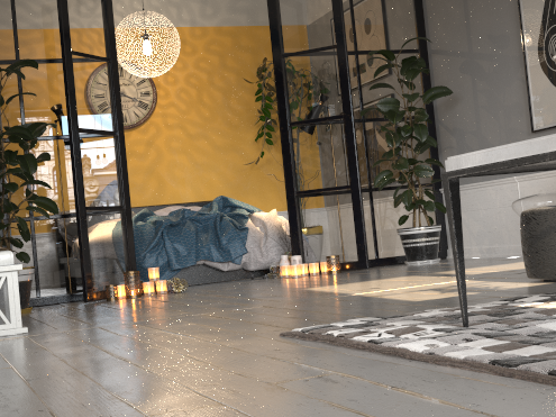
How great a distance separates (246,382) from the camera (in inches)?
92.2

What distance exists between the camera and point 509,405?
1.72m

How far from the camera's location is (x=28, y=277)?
657 cm

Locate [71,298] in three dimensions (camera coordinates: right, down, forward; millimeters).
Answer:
(-1505, 654, 7362)

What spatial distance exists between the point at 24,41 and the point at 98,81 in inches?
24.5

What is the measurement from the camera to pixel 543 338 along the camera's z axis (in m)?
2.42

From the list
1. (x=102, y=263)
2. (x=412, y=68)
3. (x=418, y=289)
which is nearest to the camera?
(x=418, y=289)

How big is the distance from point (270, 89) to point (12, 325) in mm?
6001

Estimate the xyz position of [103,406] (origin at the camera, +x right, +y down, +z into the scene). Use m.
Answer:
(-0.38, 0.43, 2.22)

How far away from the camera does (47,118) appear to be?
7390 mm

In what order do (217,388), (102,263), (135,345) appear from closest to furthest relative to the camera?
1. (217,388)
2. (135,345)
3. (102,263)

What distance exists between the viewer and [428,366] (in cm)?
227

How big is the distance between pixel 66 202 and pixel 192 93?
3.38 meters

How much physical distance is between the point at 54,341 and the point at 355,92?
4653 mm

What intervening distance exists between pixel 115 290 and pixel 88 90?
1.45m

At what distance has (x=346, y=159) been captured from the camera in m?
7.74

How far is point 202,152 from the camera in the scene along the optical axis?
34.5ft

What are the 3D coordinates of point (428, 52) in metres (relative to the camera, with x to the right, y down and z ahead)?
(1.29, -1.34, 8.43)

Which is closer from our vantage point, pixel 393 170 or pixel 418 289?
pixel 418 289

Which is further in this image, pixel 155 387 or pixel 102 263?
pixel 102 263

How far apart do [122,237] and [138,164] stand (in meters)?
2.95

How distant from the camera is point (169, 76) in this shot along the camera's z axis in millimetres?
10443

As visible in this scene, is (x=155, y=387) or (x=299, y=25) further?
(x=299, y=25)
